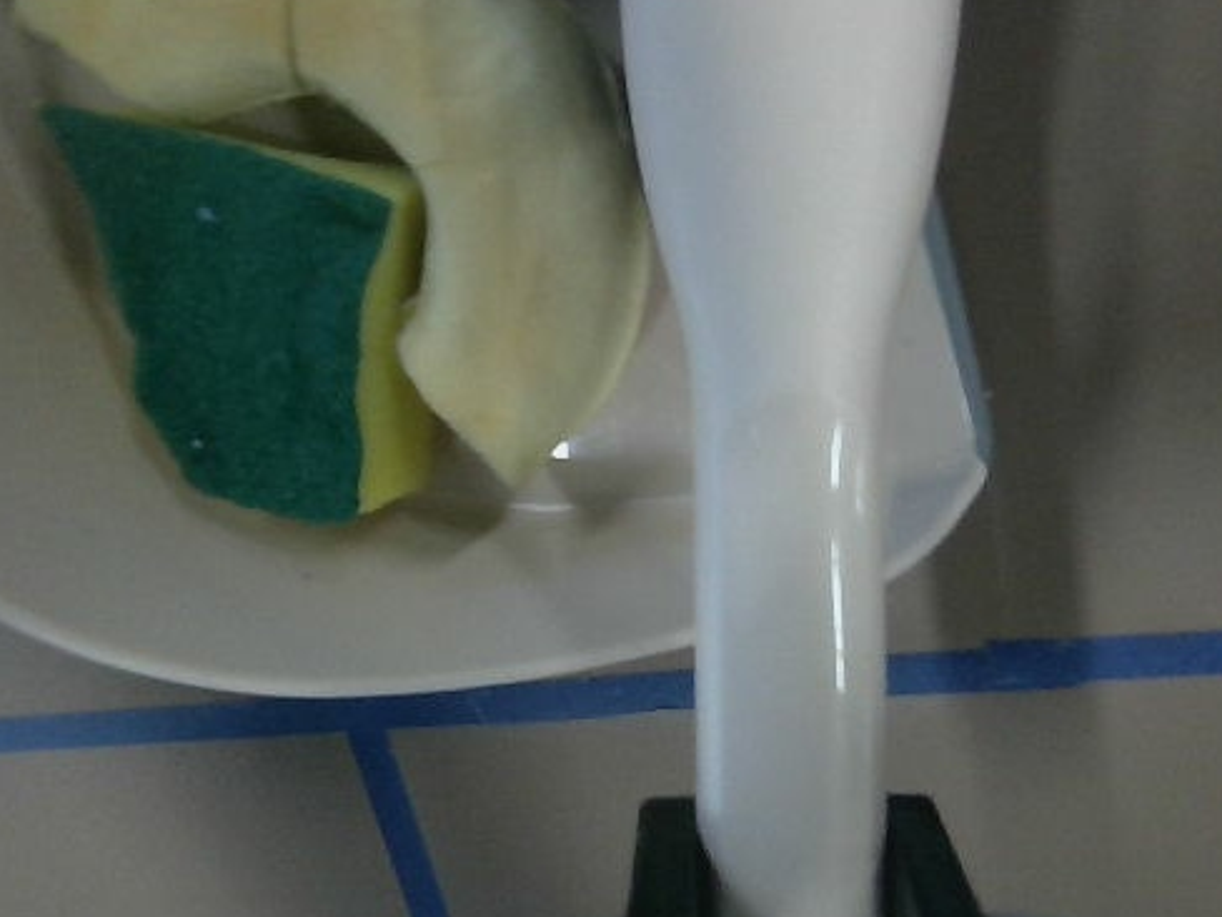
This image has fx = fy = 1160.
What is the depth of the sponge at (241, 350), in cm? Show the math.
True span ~ 6.6 cm
Edges: (231, 135), (249, 510)
Apparent span = sqrt((249 - 231)**2 + (510 - 135)**2) = 375 px
Depth = focal length * true span / apparent span = 1160 * 6.6 / 375 = 20.4 cm
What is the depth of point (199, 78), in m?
0.182
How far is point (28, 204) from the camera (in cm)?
22.3
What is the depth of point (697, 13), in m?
0.133
